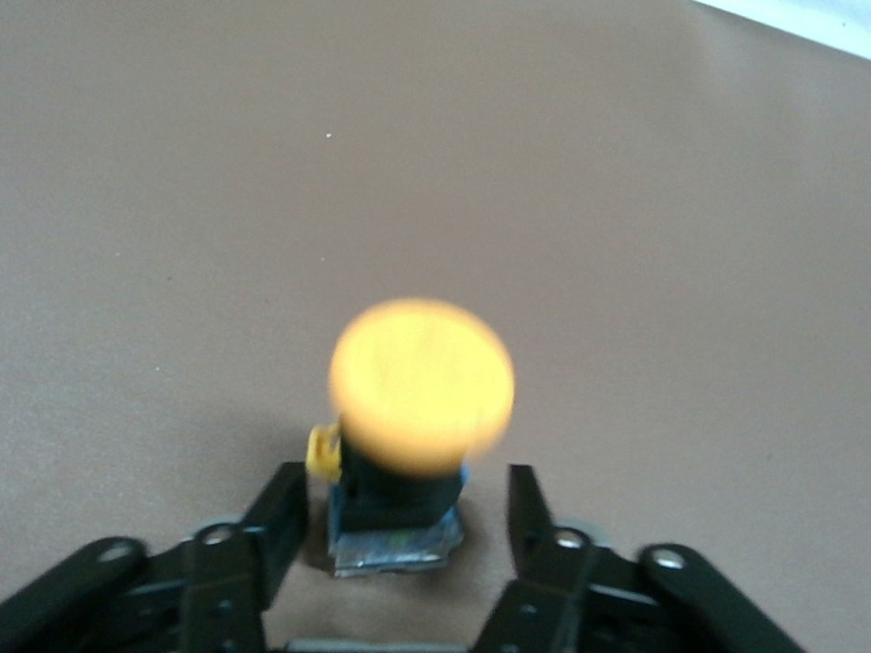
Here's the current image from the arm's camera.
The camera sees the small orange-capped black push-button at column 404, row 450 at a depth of 0.109 meters.
